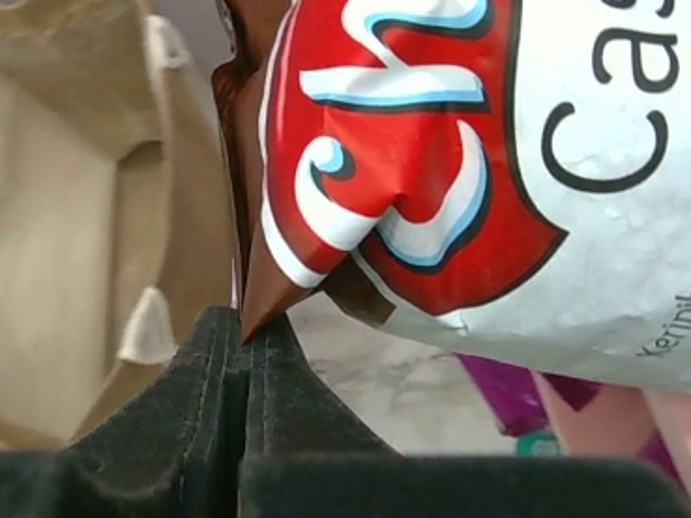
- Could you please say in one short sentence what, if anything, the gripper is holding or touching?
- It is holding the corner of a white, red and brown snack packet.
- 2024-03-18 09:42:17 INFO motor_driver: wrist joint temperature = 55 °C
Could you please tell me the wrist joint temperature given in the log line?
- 55 °C
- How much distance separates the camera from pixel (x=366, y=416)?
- 0.565 m
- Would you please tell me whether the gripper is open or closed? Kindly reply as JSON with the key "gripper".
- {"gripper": "closed"}
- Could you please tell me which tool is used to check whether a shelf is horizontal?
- A spirit level
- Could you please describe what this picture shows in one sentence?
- A dark gripper is at the corner of a shiny white, red and brown snack packet, with an open tan container on the left and some purple and pink items in the background.
